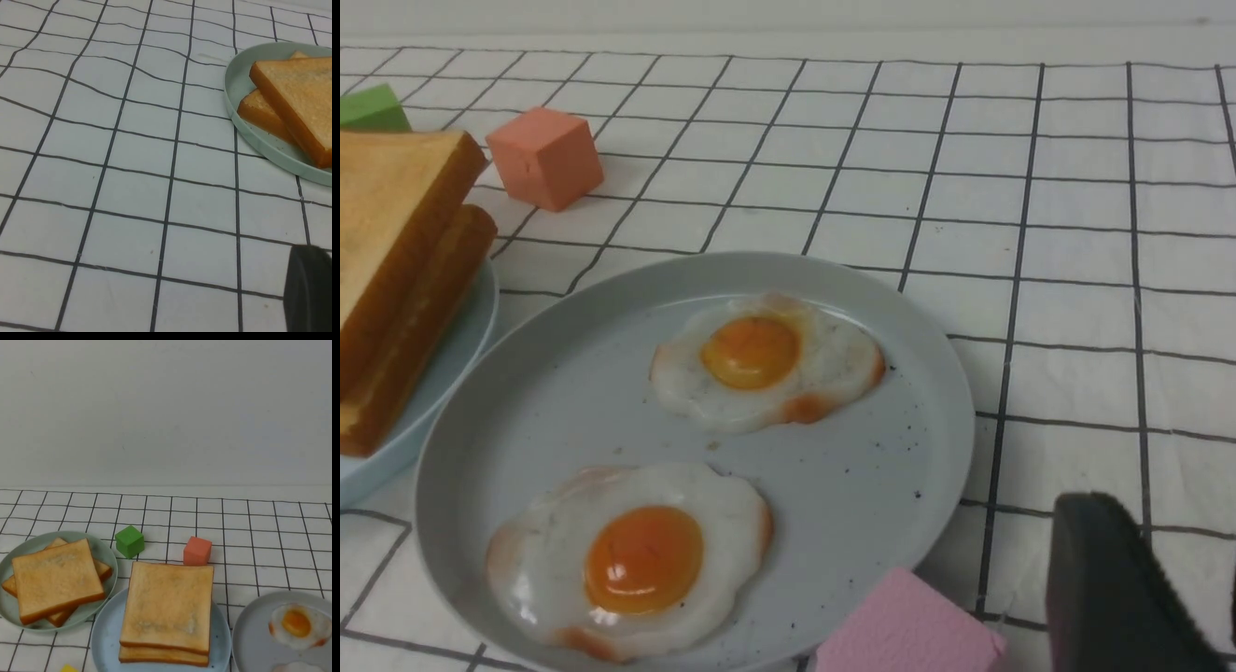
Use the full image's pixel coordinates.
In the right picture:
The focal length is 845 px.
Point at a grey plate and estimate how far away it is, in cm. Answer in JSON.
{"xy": [877, 449], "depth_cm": 29.3}
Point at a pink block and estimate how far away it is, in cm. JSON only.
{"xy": [905, 629], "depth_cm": 21.0}
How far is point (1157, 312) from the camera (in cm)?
33.5
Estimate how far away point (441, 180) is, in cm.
32.7
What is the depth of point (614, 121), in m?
0.486
